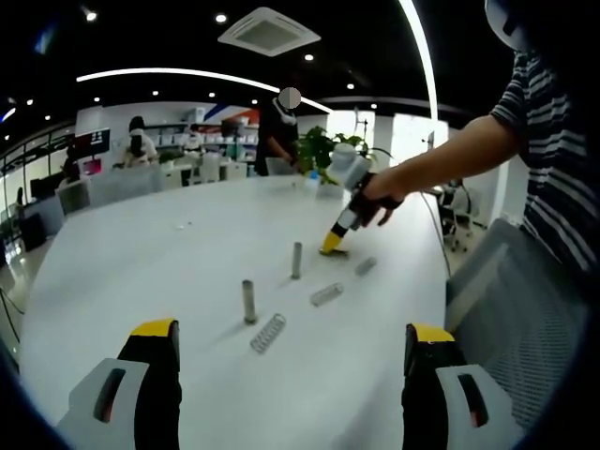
Which one is more in the foreground, pixel column 213, row 114 or pixel column 322, row 207?
pixel column 322, row 207

Quick one: depth of the spring seen at column 268, row 332?
roughly 19.9 cm

Pixel column 411, row 322 or pixel column 394, row 134: which one is farther away from the camera?
pixel column 394, row 134

How big is the depth gap between pixel column 335, row 129 and pixel column 395, row 336?
roughly 469.0 cm

i need the depth for pixel column 339, row 331
roughly 20.9 cm

I'd like to know the distance between pixel column 394, row 134 and the spring seen at column 268, row 332.
roughly 511.1 cm

